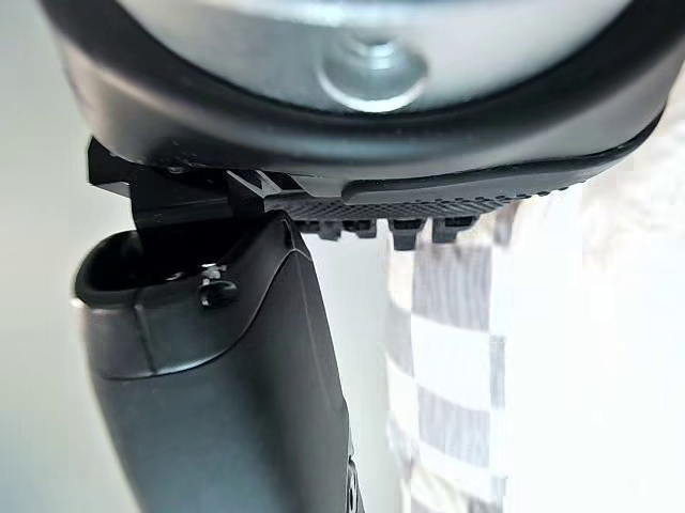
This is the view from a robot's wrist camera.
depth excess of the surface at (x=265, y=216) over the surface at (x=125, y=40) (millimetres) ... 20
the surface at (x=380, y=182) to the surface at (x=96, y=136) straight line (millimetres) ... 54
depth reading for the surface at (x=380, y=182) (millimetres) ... 66
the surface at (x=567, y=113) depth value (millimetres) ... 51
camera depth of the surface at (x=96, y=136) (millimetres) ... 60
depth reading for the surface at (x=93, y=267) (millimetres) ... 57
